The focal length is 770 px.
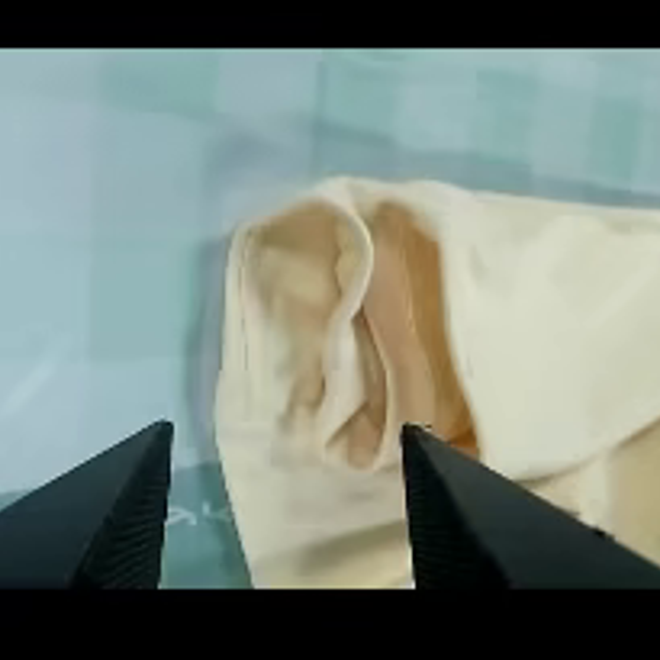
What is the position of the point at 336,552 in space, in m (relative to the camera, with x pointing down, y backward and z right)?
(0.087, -0.302, 0.002)

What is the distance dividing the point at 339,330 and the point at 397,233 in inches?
1.68

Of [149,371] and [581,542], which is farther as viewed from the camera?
[149,371]

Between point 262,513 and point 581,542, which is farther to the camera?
point 262,513

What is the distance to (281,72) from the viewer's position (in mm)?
260

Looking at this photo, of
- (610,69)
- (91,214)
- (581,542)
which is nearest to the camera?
(581,542)

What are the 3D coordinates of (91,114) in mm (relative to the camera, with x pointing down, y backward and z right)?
(-63, -224, -70)

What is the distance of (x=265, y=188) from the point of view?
0.861 feet

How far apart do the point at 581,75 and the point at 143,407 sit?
24.4 cm

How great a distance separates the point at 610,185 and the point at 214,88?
0.214 m

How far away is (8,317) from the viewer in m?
0.218

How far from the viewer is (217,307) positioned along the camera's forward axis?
0.259 meters

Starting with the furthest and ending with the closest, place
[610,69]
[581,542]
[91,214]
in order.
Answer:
[610,69], [91,214], [581,542]

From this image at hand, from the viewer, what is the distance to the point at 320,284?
10.97 inches

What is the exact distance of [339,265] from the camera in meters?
0.280

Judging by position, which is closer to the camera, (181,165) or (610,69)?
(181,165)

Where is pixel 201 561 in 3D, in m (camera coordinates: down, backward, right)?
(0.082, -0.271, -0.045)

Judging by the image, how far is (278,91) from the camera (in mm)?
260

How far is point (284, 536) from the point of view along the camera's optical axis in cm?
28.7

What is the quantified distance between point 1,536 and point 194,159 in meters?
0.183

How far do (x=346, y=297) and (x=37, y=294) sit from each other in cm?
10.7

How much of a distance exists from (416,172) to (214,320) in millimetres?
102

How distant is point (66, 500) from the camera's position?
0.288ft
